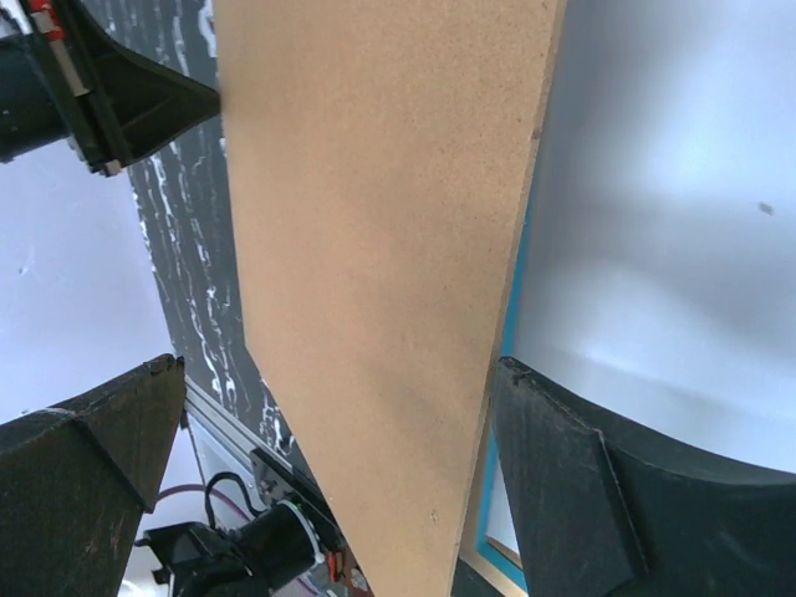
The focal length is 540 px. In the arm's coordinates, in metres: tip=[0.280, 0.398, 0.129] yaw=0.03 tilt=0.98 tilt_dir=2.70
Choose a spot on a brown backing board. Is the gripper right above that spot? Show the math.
Brown backing board: at (387, 92)
Spot straight below the gripper: (441, 321)
Gap right in the image: about -0.040 m
Gap up in the image: about 0.064 m
Image right, in the arm's axes = (cos(yaw), sin(yaw)) = (cos(0.03), sin(0.03)) = (1.000, 0.030)
Image up, in the arm's axes = (-sin(yaw), cos(yaw)) = (-0.030, 1.000)
Move = gap right * image right + gap up * image up = -0.040 * (1.000, 0.030) + 0.064 * (-0.030, 1.000) = (-0.042, 0.063) m
New position = tip + move = (0.280, 0.398) + (-0.042, 0.063) = (0.238, 0.461) m
Distance to move = sqrt((-0.042)^2 + 0.063^2) = 0.076 m
Lined up (within 0.02 m)? 0.076 >= 0.02, so no
